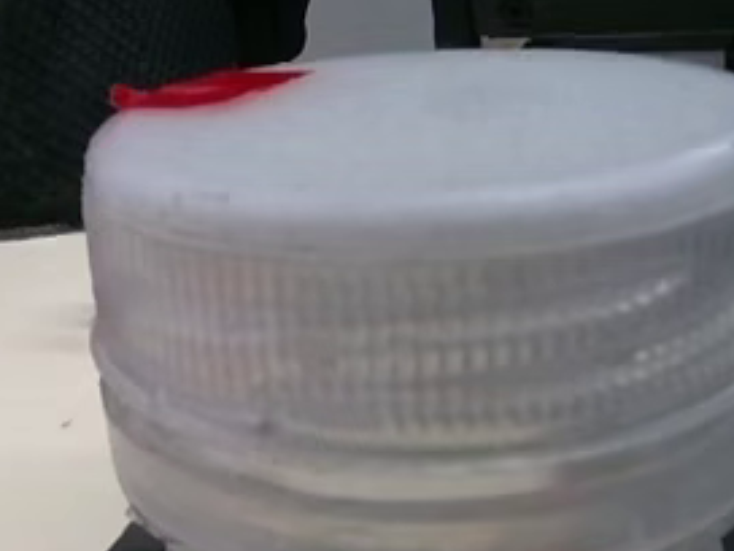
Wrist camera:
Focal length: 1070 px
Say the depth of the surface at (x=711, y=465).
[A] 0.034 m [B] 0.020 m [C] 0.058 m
C
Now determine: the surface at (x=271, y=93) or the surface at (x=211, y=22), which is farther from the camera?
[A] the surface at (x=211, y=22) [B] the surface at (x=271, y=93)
A
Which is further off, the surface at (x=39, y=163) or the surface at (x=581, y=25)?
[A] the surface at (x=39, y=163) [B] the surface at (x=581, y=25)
B
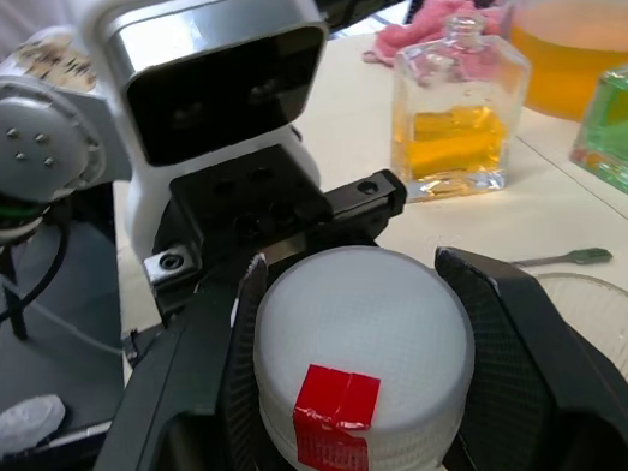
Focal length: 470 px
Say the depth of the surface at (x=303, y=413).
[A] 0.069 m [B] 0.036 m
A
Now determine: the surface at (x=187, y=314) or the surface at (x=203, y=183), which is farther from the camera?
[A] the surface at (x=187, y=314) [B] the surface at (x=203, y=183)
B
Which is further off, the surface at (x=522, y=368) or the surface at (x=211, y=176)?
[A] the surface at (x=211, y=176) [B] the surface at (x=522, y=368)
A
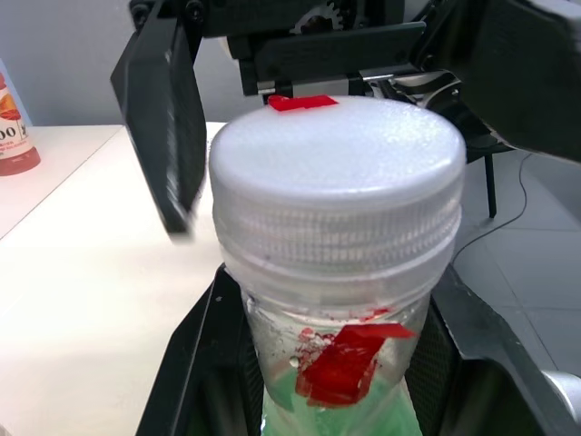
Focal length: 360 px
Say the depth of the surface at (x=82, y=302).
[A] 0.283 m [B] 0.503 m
A
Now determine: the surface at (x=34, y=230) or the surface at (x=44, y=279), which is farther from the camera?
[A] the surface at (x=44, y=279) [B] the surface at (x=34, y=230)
B
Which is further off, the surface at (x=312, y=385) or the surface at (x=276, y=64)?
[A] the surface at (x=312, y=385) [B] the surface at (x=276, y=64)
B
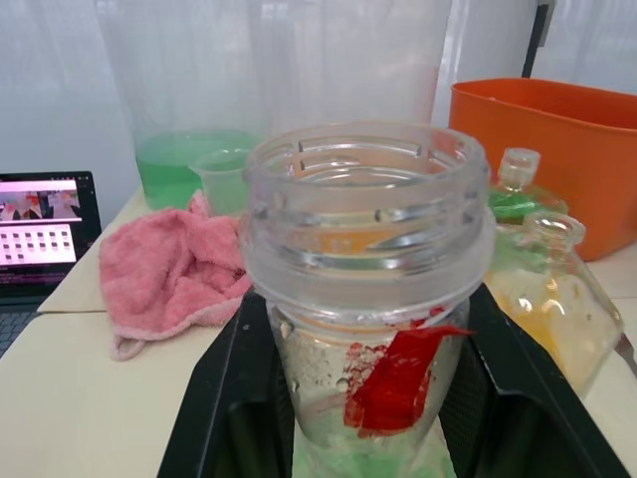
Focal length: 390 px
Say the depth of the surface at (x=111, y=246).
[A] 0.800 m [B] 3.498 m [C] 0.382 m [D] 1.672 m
C
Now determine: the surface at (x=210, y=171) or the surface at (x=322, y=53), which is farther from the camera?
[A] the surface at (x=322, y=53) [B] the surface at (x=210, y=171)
B
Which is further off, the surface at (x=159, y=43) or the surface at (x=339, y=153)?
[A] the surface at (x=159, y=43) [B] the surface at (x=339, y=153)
A
